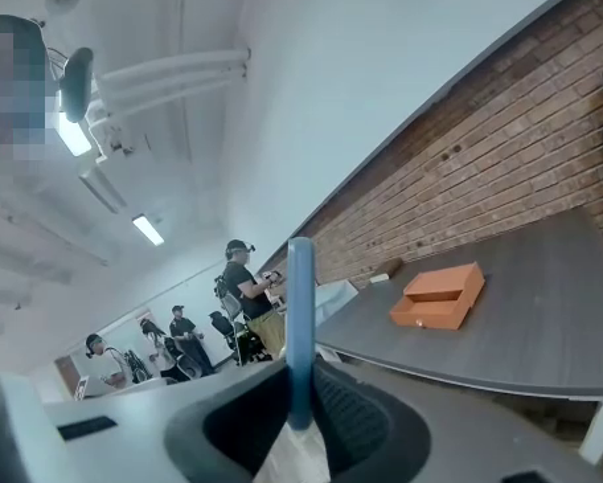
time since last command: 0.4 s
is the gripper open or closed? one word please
closed
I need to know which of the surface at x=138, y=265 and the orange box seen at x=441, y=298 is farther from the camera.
The surface at x=138, y=265
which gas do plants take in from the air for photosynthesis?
carbon dioxide
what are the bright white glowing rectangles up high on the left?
they're ceiling lights.
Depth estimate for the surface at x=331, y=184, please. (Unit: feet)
4.2 feet
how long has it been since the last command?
it's been 0.4 seconds since the last command.
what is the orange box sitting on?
a dark grey table
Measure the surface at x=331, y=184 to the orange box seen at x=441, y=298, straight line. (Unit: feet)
3.1 feet
